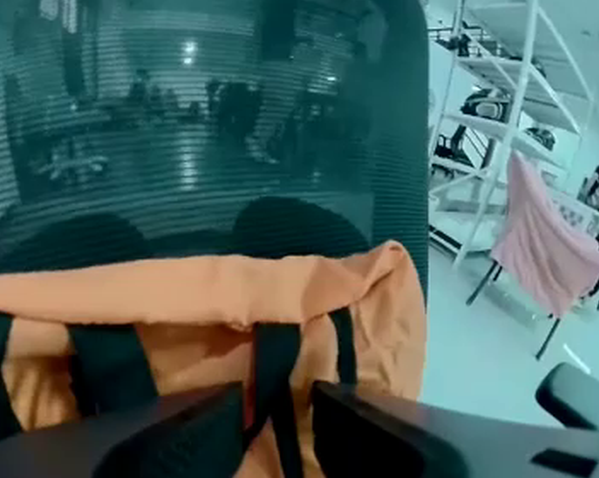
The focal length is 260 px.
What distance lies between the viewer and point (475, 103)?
1.55 metres

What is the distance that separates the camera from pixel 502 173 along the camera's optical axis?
5.148ft

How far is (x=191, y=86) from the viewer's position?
146mm

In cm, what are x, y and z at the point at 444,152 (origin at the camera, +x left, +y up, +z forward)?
(-243.1, 146.5, 404.0)

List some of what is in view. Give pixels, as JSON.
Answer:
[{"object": "pink cloth", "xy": [552, 251]}]

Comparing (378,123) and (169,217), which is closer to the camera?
(169,217)

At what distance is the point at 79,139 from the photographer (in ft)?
0.38

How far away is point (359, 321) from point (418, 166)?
0.627ft

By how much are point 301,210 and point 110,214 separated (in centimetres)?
12.6

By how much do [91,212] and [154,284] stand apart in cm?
8.0

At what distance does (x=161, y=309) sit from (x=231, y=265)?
0.106 ft

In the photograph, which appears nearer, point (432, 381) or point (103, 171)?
point (103, 171)

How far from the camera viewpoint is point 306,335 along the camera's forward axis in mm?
107

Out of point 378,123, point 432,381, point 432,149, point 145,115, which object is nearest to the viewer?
point 145,115

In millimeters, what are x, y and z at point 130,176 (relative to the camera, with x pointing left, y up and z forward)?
(98, 38, 133)

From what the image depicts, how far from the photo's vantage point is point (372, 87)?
217mm

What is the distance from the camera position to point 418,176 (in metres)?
0.25

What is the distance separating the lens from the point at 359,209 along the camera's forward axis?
0.703 ft
